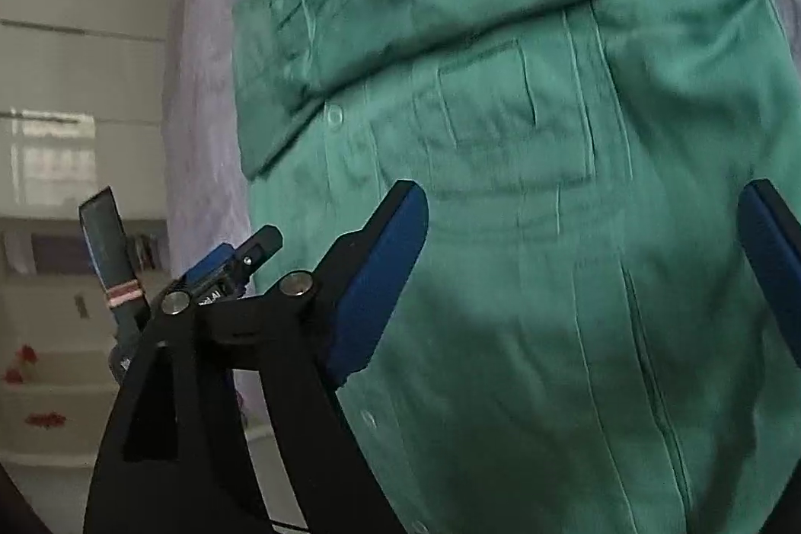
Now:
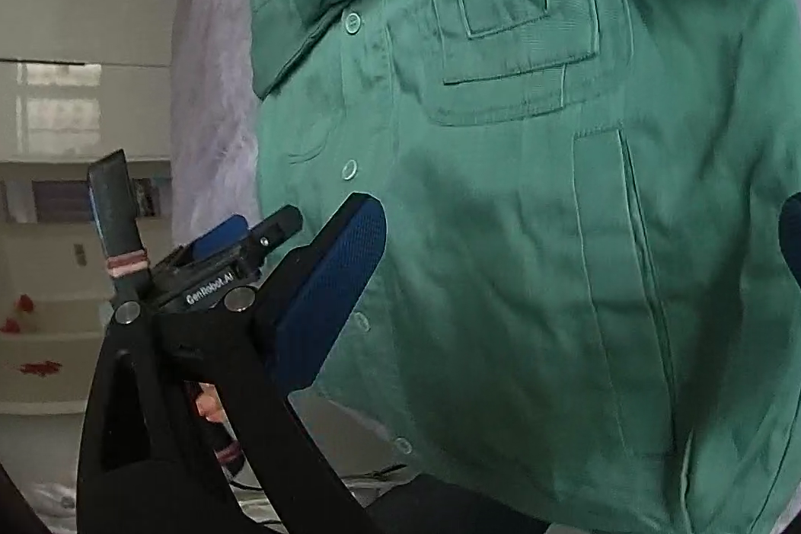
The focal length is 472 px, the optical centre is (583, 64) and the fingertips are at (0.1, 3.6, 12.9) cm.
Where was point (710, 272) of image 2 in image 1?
[721, 401]
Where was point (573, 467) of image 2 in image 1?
out of view
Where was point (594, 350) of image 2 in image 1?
[605, 466]
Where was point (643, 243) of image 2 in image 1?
[651, 375]
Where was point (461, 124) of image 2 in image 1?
[455, 241]
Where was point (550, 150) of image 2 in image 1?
[549, 277]
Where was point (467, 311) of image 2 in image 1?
[474, 423]
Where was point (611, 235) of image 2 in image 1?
[618, 367]
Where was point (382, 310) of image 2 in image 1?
[389, 414]
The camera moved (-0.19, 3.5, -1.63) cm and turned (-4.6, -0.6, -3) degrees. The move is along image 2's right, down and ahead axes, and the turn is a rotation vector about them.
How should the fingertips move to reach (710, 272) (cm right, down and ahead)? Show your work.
In image 1: (721, 401)
Lens distortion: too large to triangulate
Estimated depth: about 15.2 cm
Right of the camera: about 4.5 cm
Down from the camera: about 7.4 cm
From the fingertips = (right, down, depth) - fingertips = (4.5, 7.4, 15.2) - (0.1, 3.6, 12.9) = (4.4, 3.8, 2.3) cm
Would the fingertips close on that exact spot? no
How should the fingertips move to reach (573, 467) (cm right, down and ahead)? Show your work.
In image 1: out of view, so can't triangulate
Estimated depth: about 15.3 cm
Right of the camera: about -0.5 cm
Down from the camera: about 18.0 cm
From the fingertips = (right, down, depth) - fingertips = (-0.5, 18.0, 15.3) - (0.1, 3.6, 12.9) = (-0.6, 14.4, 2.4) cm
Would the fingertips close on that exact spot? no
